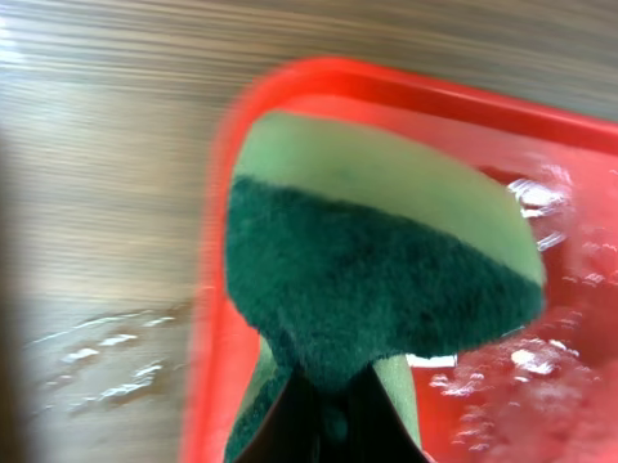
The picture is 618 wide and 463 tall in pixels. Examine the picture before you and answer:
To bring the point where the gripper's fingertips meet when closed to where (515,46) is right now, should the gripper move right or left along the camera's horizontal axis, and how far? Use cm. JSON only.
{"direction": "right", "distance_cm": 9.5}

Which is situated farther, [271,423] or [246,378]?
[246,378]

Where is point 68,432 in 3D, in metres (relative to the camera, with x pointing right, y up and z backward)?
(-0.129, -0.109, -0.232)

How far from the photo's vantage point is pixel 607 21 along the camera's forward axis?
19.7 cm

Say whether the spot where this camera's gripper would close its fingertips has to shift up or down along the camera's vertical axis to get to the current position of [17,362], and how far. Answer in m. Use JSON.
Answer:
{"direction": "down", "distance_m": 0.030}

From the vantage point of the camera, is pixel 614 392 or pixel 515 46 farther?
pixel 614 392

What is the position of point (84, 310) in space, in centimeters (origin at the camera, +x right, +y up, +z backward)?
(-10.9, -3.8, -20.9)

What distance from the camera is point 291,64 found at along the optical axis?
0.183m

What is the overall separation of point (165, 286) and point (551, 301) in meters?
0.226

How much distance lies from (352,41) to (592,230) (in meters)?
0.178

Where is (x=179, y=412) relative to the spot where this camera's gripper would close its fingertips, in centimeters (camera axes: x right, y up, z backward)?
(-7.8, -6.8, -14.3)

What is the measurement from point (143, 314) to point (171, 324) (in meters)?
0.015

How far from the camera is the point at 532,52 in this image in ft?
0.646

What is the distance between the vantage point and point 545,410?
0.933 ft

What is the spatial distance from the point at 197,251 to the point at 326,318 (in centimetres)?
14.1

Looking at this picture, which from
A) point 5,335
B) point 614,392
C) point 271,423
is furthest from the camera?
point 614,392

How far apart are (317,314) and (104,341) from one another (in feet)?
0.582

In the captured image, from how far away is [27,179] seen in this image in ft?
0.606

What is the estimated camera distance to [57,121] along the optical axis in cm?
17.9

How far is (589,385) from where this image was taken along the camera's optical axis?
0.282m

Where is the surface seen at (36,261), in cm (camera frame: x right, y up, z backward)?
(-12.4, -1.4, -19.7)

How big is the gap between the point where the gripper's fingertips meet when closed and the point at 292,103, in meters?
0.130

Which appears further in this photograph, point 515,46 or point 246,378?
point 246,378

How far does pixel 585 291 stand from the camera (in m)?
0.251

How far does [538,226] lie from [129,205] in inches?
8.45

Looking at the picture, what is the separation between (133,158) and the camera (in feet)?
0.617

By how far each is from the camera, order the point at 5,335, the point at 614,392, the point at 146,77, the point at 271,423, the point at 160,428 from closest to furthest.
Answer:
1. the point at 271,423
2. the point at 146,77
3. the point at 5,335
4. the point at 160,428
5. the point at 614,392
